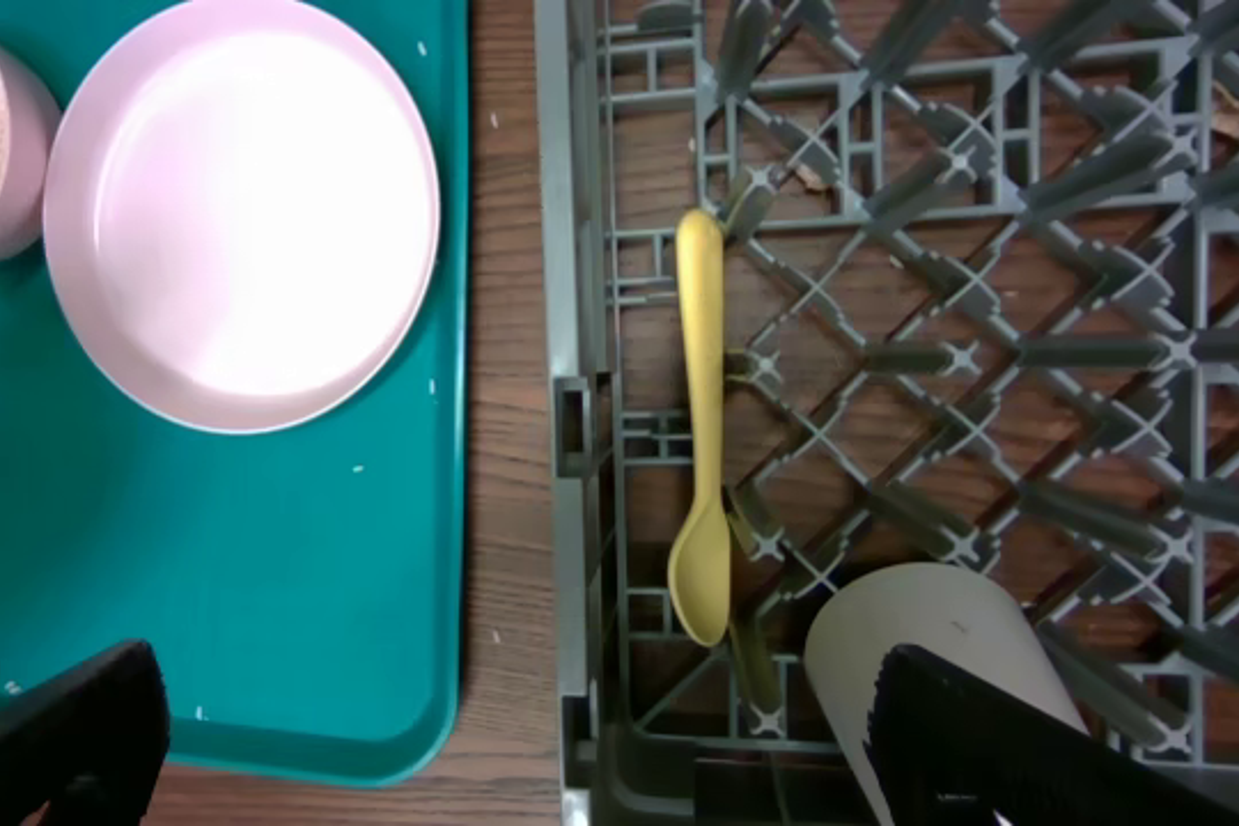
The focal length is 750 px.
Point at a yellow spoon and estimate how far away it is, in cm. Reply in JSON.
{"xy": [698, 570], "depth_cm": 26.0}
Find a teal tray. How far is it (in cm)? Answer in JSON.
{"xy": [244, 549], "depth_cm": 35.0}
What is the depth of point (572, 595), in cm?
21.7
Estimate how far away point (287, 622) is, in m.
0.348
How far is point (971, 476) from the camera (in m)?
0.283
